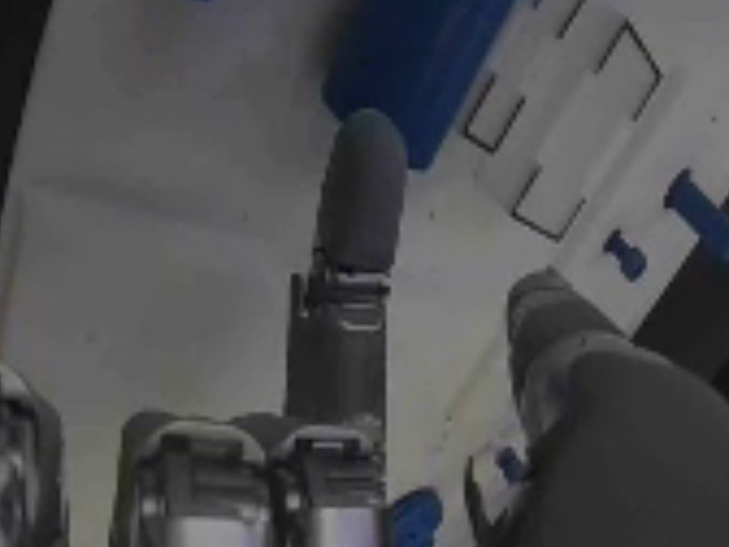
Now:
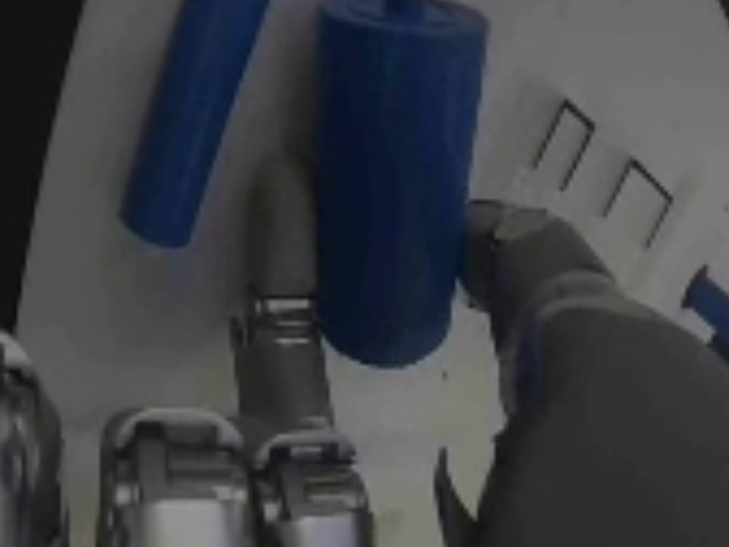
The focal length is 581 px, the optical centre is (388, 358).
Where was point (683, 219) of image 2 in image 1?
[671, 107]
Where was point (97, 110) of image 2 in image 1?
out of view
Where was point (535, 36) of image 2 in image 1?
out of view
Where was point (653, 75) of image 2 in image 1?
out of view
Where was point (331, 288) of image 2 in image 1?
[338, 71]
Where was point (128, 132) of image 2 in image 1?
out of view
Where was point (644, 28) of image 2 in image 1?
out of view
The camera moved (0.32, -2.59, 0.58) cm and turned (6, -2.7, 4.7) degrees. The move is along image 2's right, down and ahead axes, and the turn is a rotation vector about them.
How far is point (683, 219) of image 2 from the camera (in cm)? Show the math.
Same point in image 1: (671, 107)
Lens distortion: too large to triangulate
Depth ≈ 23.3 cm
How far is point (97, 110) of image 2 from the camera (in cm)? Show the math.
Same point in image 1: out of view, so can't triangulate
Depth ≈ 9.6 cm
